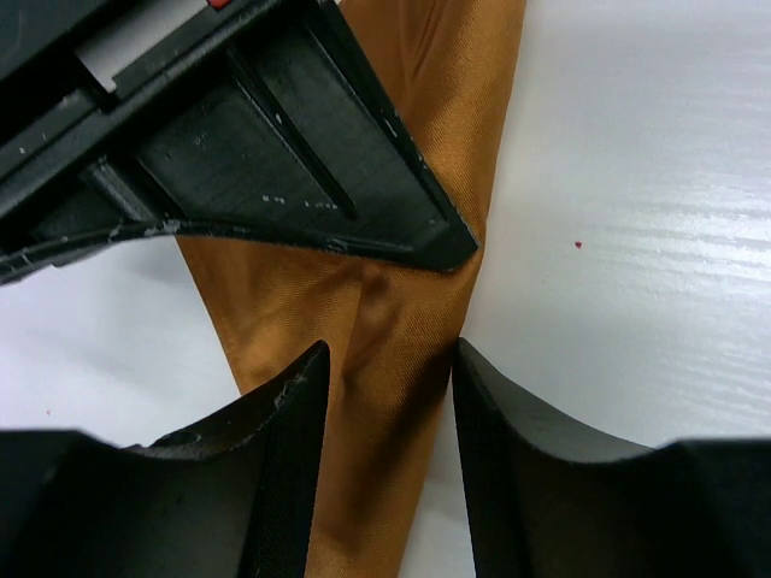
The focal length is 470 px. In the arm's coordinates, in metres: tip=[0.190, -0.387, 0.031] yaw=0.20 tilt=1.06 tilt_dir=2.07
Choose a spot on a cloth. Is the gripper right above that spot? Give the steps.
Cloth: pixel (442, 54)
Spot straight below the gripper: (390, 350)
Offset right in the image ≈ 0.022 m
Offset up in the image ≈ 0.092 m
Image right, in the arm's axes = (cos(yaw), sin(yaw)) = (cos(0.20), sin(0.20)) = (0.980, 0.199)
Image up, in the arm's axes = (-sin(yaw), cos(yaw)) = (-0.199, 0.980)
Move = offset right * image right + offset up * image up = 0.022 * (0.980, 0.199) + 0.092 * (-0.199, 0.980) = (0.003, 0.095) m
New position = tip + move = (0.190, -0.387) + (0.003, 0.095) = (0.193, -0.292) m
Distance to move = sqrt(0.003^2 + 0.095^2) = 0.095 m
Lined up (within 0.02 m)? 0.095 >= 0.02, so no
